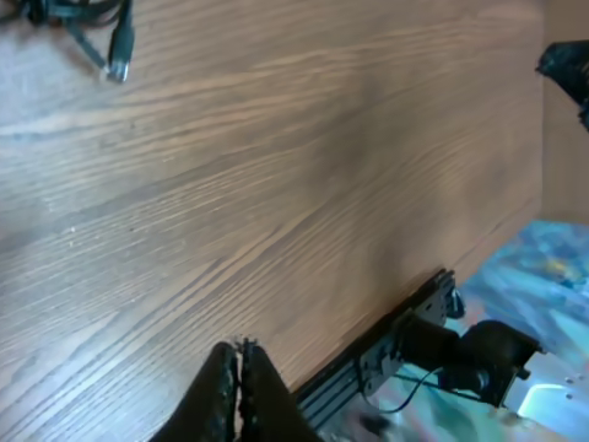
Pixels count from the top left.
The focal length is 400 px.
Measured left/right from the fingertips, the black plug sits 8.9 centimeters to the left.
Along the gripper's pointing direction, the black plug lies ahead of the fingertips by 25.5 centimeters.
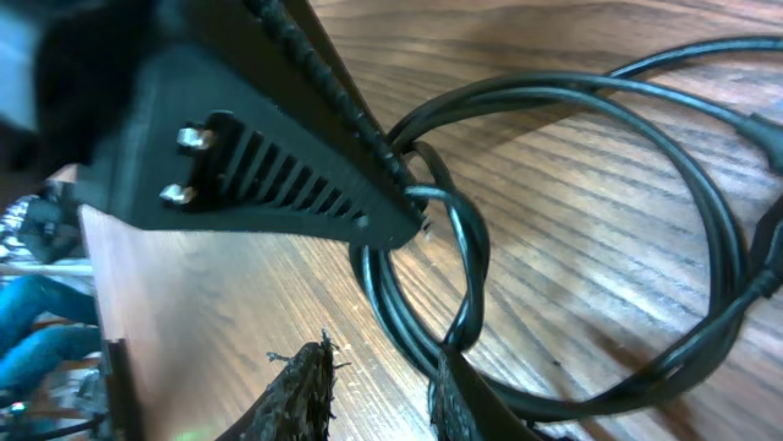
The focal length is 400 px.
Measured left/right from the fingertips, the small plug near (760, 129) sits 11.1 centimeters to the right.
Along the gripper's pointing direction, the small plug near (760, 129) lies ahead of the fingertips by 4.7 centimeters.
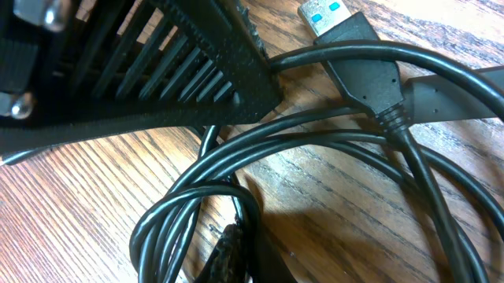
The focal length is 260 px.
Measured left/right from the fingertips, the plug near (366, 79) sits 3.3 centimeters to the right.
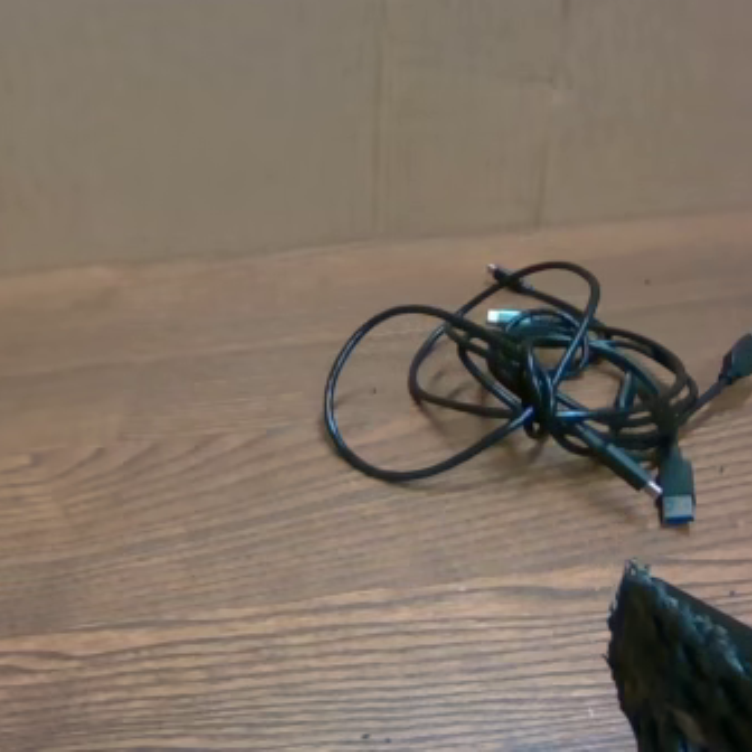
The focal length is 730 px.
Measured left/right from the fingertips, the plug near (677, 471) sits 19.4 centimeters to the right.
